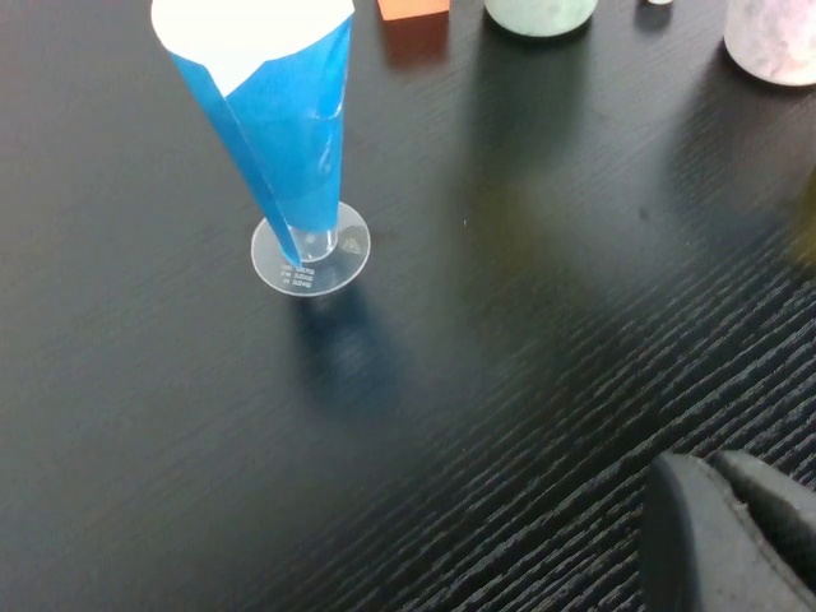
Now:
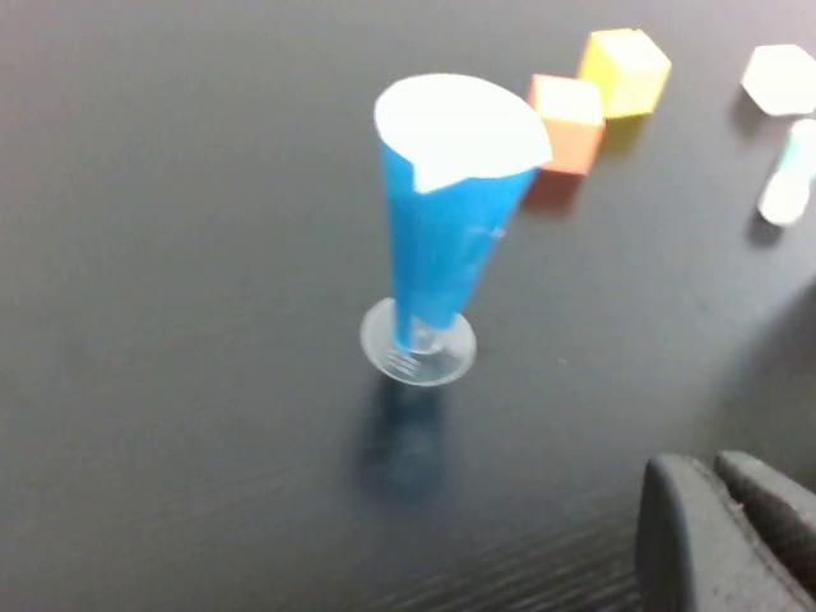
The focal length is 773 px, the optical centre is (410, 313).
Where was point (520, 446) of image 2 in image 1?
[441, 324]
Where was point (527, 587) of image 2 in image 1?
[476, 462]
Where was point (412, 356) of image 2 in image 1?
[306, 266]
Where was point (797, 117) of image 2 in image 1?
out of view
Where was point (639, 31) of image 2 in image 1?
out of view
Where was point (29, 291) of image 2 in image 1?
out of view
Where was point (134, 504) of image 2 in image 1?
[58, 500]
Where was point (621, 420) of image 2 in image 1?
[538, 265]
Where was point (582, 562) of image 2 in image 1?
[526, 422]
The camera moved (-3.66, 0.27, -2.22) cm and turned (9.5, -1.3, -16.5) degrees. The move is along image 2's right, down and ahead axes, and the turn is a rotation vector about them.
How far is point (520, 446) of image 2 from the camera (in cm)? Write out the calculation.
Same point in image 1: (441, 324)
Lens distortion: small
Without the rotation = (441, 324) rotated by (-9.5, 1.3, 16.5) degrees = (436, 463)
Shift in x = 436 − 520 = -84 px
Pixels from centre = 436 − 410 = 26 px
Depth = (focal length × move right − pixels from centre × move ahead) ÷ shift = (773 × (-3.66) − 26 × (-2.22)) ÷ (-84) = (-2829.18 − (-57.72)) ÷ (-84) = -2771.46 ÷ (-84) = 33.0 cm
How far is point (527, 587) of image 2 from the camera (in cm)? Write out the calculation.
Same point in image 1: (476, 462)
Lens distortion: small
Without the rotation = (476, 462) rotated by (-9.5, 1.3, 16.5) degrees = (431, 615)
Shift in x = 431 − 527 = -96 px
Pixels from centre = 431 − 410 = 21 px
Depth = (focal length × move right − pixels from centre × move ahead) ÷ shift = (773 × (-3.66) − 21 × (-2.22)) ÷ (-96) = (-2829.18 − (-46.62)) ÷ (-96) = -2782.56 ÷ (-96) = 29.0 cm
